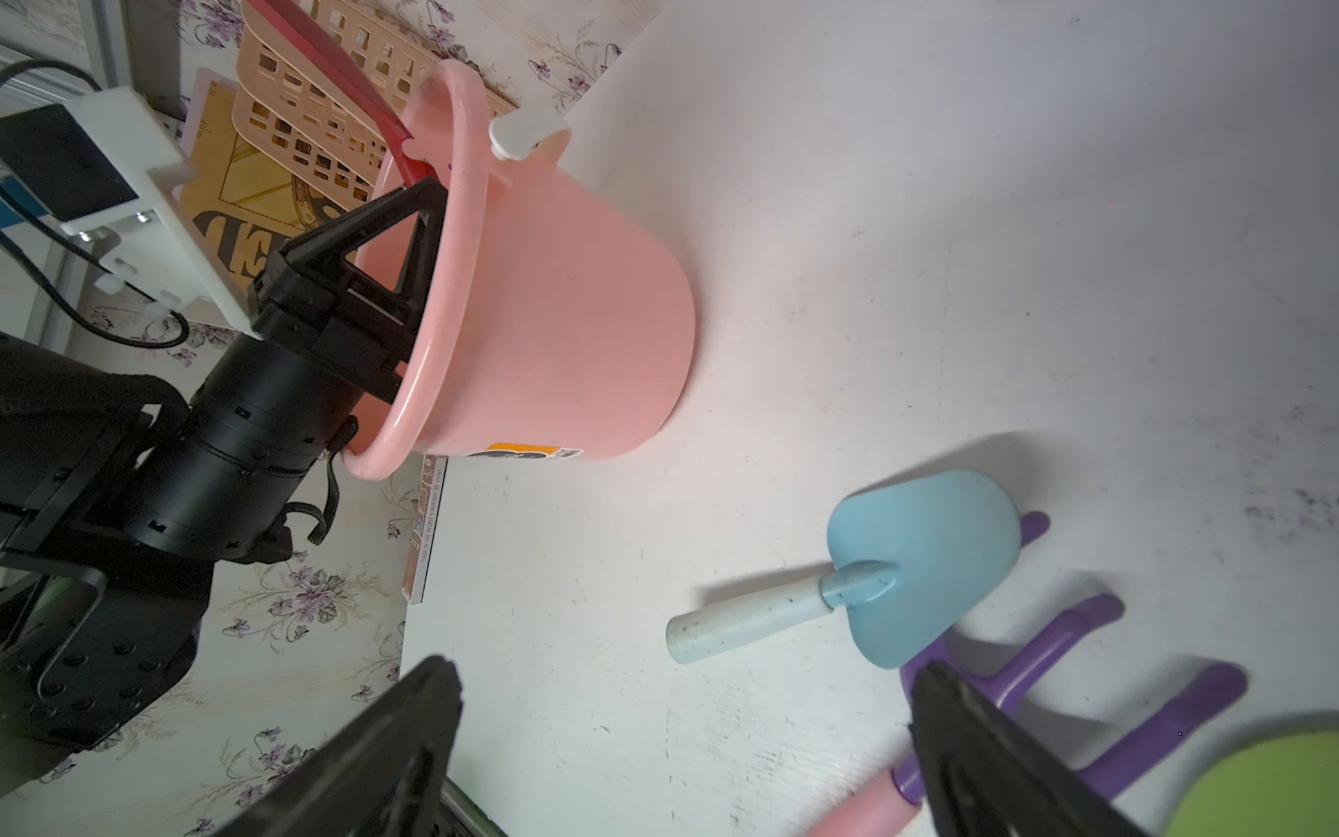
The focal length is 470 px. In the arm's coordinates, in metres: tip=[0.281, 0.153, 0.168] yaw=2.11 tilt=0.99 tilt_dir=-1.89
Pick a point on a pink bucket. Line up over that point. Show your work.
Pink bucket: at (551, 358)
Spot straight below the gripper: (924, 606)
Error right in the image: about -0.143 m
Error up in the image: about 0.111 m
Image right, in the arm's axes = (cos(yaw), sin(yaw)) = (cos(2.11), sin(2.11)) = (-0.513, 0.858)
Image up, in the arm's axes = (-sin(yaw), cos(yaw)) = (-0.858, -0.513)
Move = error right * image right + error up * image up = -0.143 * (-0.513, 0.858) + 0.111 * (-0.858, -0.513) = (-0.022, -0.180) m
New position = tip + move = (0.281, 0.153) + (-0.022, -0.180) = (0.259, -0.027) m
Distance to move = sqrt((-0.022)^2 + (-0.180)^2) = 0.181 m
Lined up before the move (within 0.02 m)? 0.181 >= 0.02, so no
